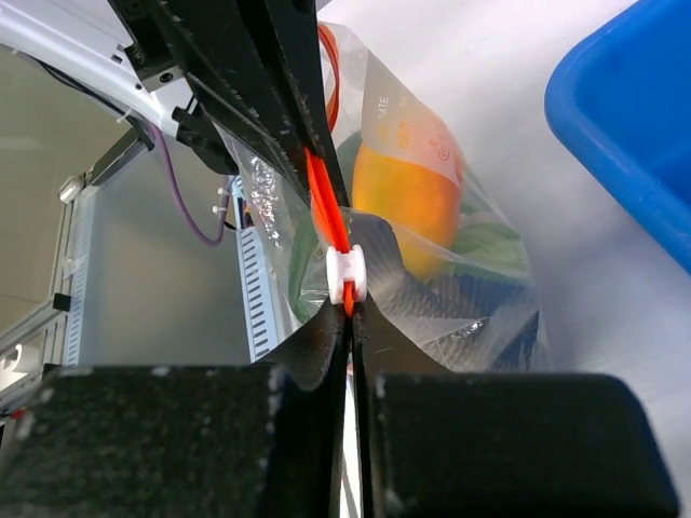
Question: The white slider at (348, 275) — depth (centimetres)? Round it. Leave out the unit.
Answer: 13

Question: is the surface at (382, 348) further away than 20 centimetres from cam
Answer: No

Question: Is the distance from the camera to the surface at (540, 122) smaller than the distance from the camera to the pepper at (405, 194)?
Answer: No

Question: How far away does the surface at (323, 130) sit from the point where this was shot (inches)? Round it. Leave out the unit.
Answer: 7

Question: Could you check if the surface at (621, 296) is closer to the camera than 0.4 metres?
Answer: Yes

